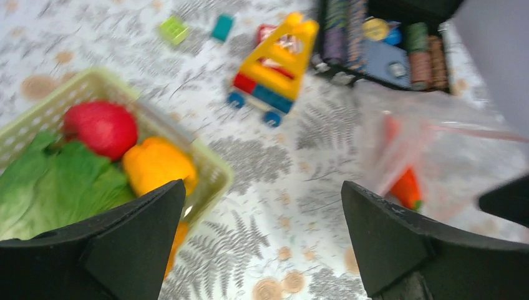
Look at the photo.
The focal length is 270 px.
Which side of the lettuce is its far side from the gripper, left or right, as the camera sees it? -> left
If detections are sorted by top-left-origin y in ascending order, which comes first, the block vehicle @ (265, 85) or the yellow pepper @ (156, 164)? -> the block vehicle
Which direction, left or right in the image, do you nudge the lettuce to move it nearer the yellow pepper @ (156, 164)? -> right
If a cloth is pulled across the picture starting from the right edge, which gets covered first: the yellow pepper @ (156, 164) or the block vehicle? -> the block vehicle
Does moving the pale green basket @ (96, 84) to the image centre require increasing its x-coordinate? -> yes
